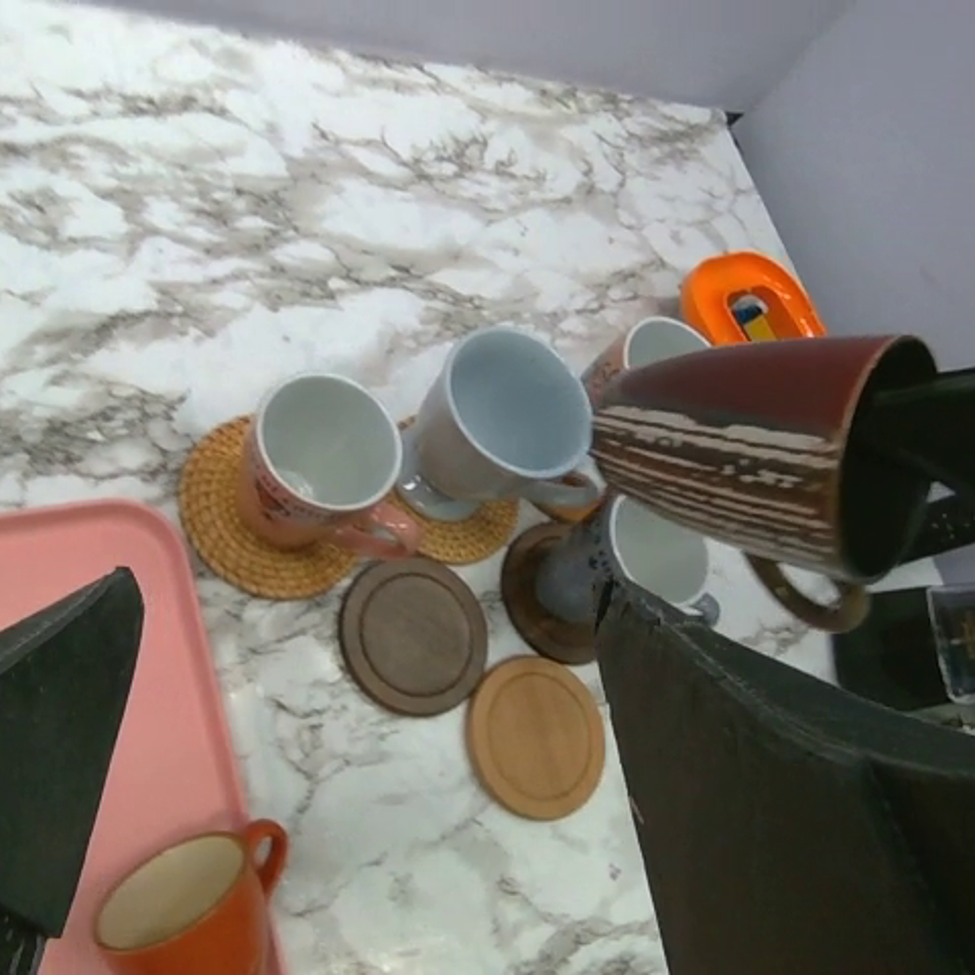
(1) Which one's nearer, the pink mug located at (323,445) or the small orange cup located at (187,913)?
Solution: small orange cup
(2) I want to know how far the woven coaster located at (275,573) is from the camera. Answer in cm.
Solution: 41.8
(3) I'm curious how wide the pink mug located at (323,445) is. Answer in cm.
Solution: 7.1
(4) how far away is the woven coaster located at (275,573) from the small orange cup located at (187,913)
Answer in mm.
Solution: 168
